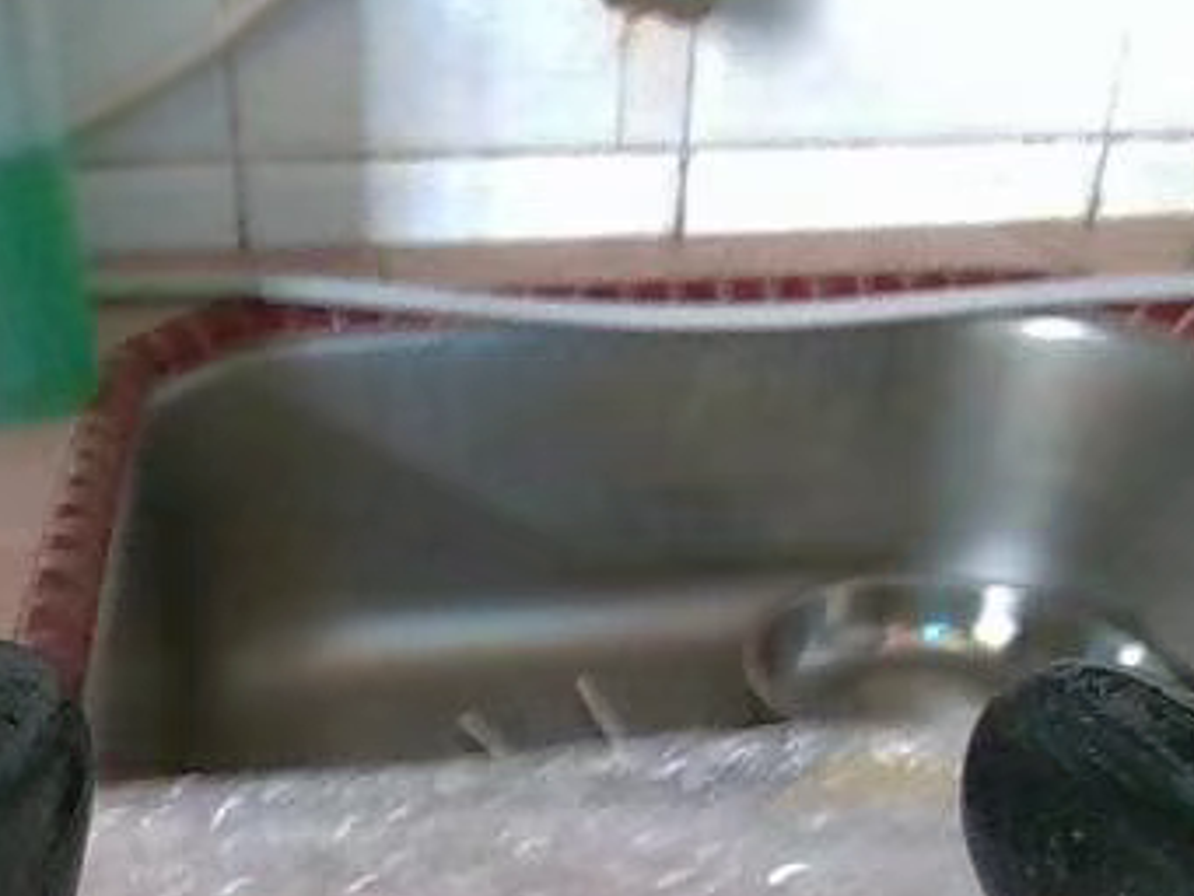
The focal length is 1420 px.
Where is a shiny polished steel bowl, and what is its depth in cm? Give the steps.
Location: (905, 649)
Edges: (747, 649), (1150, 649)
Size in the image = 1150 − 747 = 403 px
True size ≈ 15.6 cm
Depth = focal length × true size / size in the image = 1420 × 15.6 / 403 = 55.0 cm
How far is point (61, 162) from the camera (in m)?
0.427
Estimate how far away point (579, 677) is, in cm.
59.5
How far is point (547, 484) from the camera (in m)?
0.585
